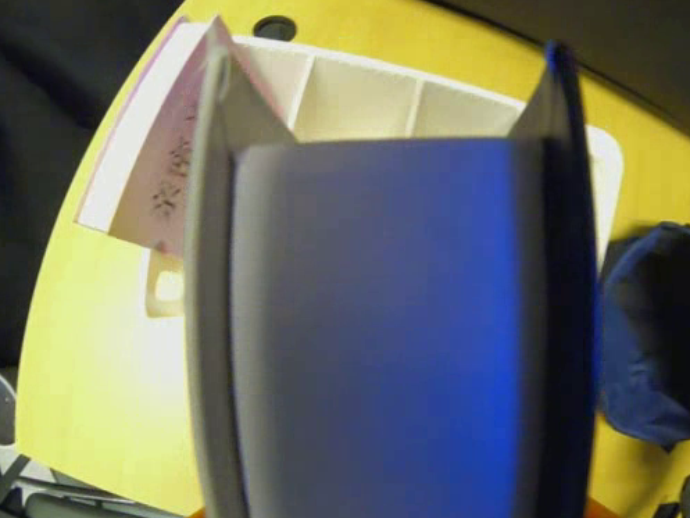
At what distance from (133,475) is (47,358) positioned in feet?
0.553

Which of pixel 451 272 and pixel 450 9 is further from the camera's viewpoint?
pixel 450 9

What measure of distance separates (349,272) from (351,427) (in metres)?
0.029

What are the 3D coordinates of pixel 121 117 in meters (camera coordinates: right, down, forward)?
(-0.126, -0.087, 0.213)

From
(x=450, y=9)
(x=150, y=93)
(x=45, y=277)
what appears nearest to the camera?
(x=150, y=93)

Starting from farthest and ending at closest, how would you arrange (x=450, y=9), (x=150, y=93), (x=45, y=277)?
(x=450, y=9), (x=45, y=277), (x=150, y=93)

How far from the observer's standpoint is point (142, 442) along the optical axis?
40.2 centimetres

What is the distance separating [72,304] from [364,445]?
43.7 centimetres

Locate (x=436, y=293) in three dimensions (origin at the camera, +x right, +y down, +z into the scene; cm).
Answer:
(1.4, 0.6, 6.8)

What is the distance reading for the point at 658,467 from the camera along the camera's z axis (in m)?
0.509

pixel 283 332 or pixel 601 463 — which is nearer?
pixel 283 332

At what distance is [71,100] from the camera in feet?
2.065

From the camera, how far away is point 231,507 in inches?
2.67

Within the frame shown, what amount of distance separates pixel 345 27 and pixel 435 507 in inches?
22.33

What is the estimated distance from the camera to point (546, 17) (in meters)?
0.420

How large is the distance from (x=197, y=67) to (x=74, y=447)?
451mm

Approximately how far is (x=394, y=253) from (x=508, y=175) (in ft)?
0.078

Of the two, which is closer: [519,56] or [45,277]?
[45,277]

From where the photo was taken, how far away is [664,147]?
0.525 meters

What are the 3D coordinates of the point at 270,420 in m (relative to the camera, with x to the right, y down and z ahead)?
(-0.014, 0.031, 0.071)

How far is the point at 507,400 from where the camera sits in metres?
0.064

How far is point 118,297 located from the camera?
40.8 centimetres

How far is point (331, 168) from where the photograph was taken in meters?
0.073
